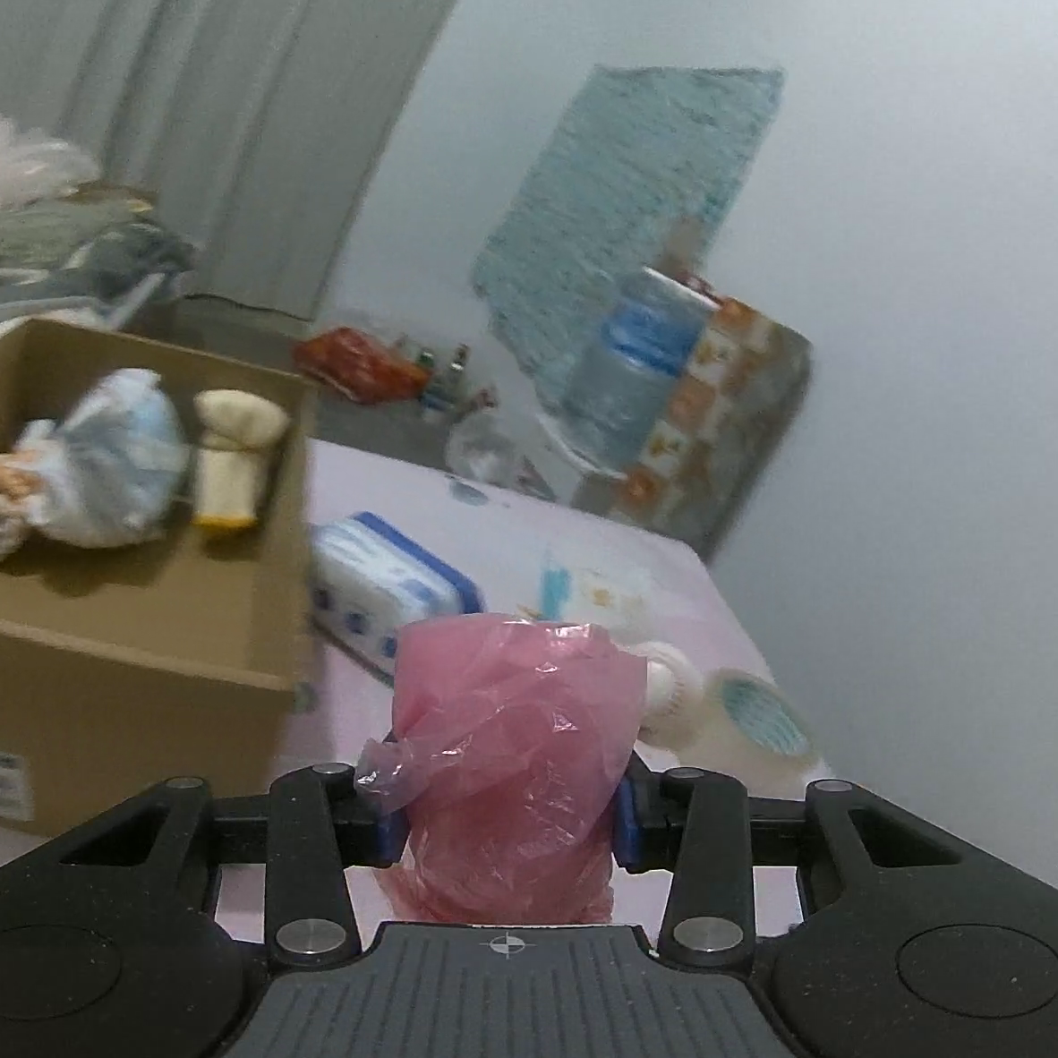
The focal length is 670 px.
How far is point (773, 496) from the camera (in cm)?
116.8
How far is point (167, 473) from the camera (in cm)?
36.4
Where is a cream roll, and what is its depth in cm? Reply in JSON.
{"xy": [234, 464], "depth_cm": 40.2}
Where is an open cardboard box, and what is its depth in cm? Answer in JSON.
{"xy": [59, 639], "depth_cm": 15.7}
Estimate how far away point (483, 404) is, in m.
2.299
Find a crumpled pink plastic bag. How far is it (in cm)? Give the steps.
Position in the image: (517, 764)
Edges: (365, 755), (615, 788)
Span in the image = √((615 − 365)² + (788 − 755)²) = 252 px
True span ≈ 4.3 cm
Distance = focal length × true span / span in the image = 670 × 4.3 / 252 = 11.4 cm
